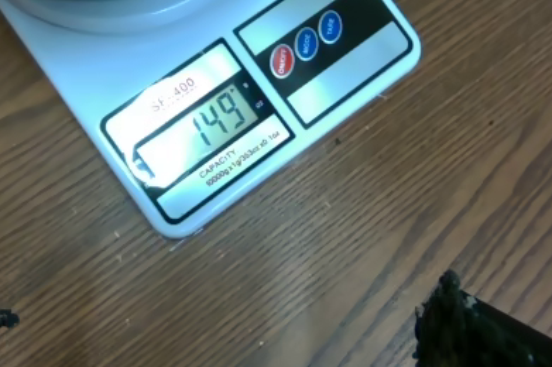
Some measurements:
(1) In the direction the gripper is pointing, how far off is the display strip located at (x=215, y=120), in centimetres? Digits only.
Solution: 11.7
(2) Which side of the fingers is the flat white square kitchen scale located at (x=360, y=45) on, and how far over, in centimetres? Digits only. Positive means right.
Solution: +6.9
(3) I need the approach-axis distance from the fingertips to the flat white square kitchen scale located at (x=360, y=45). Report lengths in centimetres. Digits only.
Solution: 14.1
